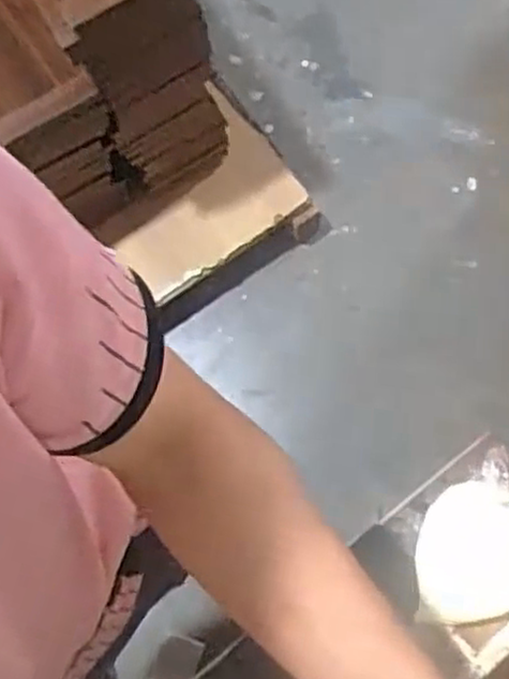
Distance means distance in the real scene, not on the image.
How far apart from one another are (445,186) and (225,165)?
0.487 meters

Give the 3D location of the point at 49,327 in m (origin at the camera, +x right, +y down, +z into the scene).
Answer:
(-0.076, -0.005, 0.298)

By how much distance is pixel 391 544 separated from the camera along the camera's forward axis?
664mm

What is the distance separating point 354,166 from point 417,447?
2.016 feet

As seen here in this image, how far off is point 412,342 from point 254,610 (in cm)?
118.2

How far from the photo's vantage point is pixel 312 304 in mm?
1581

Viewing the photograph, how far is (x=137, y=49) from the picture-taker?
40.89 inches

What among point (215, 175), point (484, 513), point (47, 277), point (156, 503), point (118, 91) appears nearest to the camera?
point (47, 277)

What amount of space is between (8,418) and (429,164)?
148.8 cm

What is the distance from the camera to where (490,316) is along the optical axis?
1541 millimetres

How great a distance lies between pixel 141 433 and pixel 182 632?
107.4cm

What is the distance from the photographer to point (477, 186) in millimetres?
1639

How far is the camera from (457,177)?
1.638 metres

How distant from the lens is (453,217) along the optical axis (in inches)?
64.19

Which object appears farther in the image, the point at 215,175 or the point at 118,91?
the point at 215,175

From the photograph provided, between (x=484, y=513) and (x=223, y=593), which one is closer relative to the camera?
(x=223, y=593)

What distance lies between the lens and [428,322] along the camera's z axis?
155.5 centimetres

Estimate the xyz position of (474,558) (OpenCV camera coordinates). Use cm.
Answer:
(18.4, 18.2, 63.9)

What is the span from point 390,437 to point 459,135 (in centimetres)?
69.3

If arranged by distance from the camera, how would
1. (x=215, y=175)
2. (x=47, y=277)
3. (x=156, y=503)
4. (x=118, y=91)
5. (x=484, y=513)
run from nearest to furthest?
(x=47, y=277) → (x=156, y=503) → (x=484, y=513) → (x=118, y=91) → (x=215, y=175)

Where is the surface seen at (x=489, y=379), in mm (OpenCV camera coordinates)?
(474, 79, 1536)

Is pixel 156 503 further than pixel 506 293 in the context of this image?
No

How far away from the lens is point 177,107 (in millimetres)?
1256
